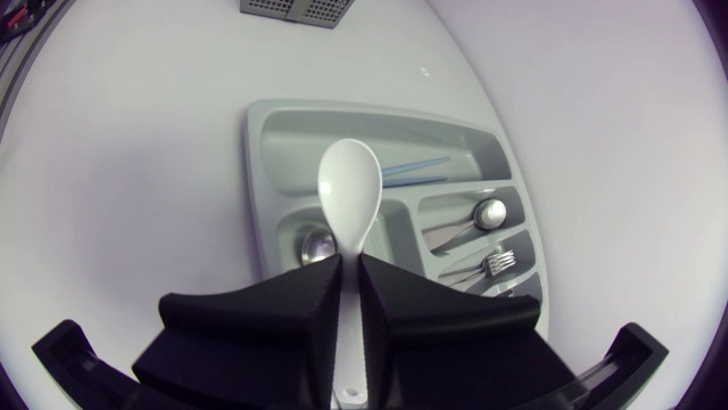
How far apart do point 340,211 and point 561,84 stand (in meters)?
0.62

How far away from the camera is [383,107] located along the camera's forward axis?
0.785 feet

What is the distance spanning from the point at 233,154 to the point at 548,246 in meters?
0.64

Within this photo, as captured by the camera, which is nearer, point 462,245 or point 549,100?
point 462,245

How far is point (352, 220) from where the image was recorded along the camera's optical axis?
0.10 m

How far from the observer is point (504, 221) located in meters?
0.34

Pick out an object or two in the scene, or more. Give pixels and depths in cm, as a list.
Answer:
- white spoon (349,194): 10.6 cm

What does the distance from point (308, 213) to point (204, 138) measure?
10.8cm

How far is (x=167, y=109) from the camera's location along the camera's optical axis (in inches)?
6.74

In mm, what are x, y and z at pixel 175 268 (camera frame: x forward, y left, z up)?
(142, 122, -52)

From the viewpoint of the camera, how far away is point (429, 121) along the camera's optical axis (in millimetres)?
269

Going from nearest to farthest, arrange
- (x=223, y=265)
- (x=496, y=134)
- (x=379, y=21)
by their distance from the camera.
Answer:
(x=223, y=265) < (x=496, y=134) < (x=379, y=21)

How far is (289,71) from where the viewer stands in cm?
25.5

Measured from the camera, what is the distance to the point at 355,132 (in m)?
0.25

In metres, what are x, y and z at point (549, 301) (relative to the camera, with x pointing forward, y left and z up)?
(0.451, -0.477, -0.265)

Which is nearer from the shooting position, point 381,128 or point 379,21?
point 381,128

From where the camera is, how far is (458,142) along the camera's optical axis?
34.6cm

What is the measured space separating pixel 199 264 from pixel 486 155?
39.7 cm
